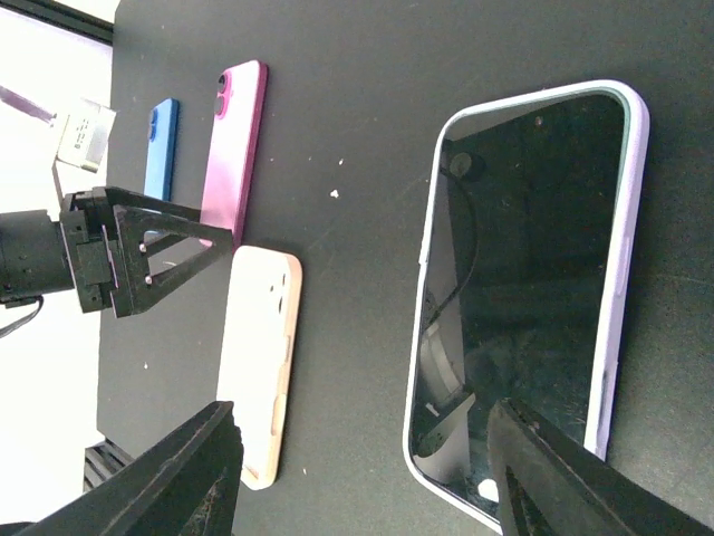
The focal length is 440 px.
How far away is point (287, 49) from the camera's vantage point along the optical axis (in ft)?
0.976

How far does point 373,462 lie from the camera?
0.213 m

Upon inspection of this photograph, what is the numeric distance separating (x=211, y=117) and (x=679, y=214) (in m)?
0.366

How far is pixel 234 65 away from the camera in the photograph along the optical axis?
0.359 meters

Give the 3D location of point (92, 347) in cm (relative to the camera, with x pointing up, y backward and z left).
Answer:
(-13.2, -72.7, 43.8)

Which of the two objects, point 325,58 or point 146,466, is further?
point 325,58

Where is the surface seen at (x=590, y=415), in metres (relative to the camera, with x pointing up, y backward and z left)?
(-0.043, -0.128, -0.071)

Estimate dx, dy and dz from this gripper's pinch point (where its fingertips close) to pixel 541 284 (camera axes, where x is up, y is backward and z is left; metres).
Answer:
(0.028, -0.047, -0.059)

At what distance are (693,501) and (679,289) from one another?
5.8cm

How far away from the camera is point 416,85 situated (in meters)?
0.205

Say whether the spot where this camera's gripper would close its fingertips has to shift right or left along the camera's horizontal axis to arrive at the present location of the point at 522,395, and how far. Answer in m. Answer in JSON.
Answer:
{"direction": "right", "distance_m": 0.054}

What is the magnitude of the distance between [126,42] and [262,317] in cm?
60.9

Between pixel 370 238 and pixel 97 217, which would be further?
pixel 97 217

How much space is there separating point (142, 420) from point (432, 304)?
450 mm

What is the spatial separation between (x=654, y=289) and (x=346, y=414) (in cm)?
15.4

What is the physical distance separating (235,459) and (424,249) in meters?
0.116

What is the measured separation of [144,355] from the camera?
50.3cm

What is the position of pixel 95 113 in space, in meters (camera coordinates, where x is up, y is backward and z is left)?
(0.096, -0.267, 0.159)

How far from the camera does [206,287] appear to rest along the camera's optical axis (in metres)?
0.376

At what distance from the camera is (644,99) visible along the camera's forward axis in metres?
0.133

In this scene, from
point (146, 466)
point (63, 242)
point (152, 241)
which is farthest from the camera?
point (152, 241)

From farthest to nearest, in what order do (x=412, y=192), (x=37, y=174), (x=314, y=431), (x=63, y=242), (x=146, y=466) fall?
(x=37, y=174), (x=63, y=242), (x=314, y=431), (x=412, y=192), (x=146, y=466)

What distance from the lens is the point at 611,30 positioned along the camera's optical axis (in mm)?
141

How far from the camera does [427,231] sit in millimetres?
180

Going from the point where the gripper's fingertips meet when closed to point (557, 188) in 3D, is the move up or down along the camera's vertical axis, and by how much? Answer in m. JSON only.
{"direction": "up", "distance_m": 0.059}

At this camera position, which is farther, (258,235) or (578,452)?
(258,235)

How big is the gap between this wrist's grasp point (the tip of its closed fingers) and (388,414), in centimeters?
11.7
